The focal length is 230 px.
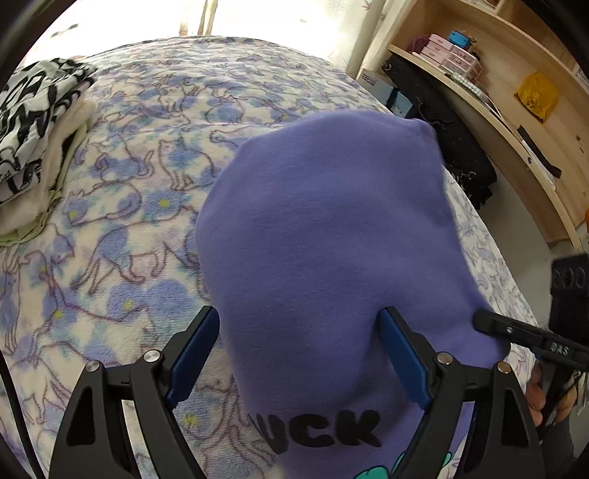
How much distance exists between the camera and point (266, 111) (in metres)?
0.39

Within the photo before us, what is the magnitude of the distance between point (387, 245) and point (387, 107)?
1132 mm

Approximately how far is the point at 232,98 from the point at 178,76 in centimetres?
15.3

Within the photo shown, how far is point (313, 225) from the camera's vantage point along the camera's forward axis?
0.13 m

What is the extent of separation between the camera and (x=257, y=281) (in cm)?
12.1

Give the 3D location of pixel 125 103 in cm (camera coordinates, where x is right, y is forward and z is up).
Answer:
(-30.7, 28.3, 25.0)

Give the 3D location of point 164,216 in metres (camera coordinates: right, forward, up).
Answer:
(-0.137, 0.218, 0.025)

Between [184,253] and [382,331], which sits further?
[184,253]

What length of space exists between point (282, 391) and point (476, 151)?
104.8cm

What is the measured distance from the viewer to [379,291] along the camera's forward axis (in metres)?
0.12

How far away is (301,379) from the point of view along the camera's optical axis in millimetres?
99

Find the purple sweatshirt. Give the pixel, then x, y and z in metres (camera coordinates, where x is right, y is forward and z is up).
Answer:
(335,237), at (0.023, 0.128, 0.001)

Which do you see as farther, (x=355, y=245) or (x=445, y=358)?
(x=355, y=245)

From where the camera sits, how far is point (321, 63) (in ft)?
2.42

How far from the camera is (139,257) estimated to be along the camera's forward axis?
18.6 centimetres

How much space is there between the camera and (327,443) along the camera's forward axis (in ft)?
0.29

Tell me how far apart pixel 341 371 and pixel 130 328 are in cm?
17.2
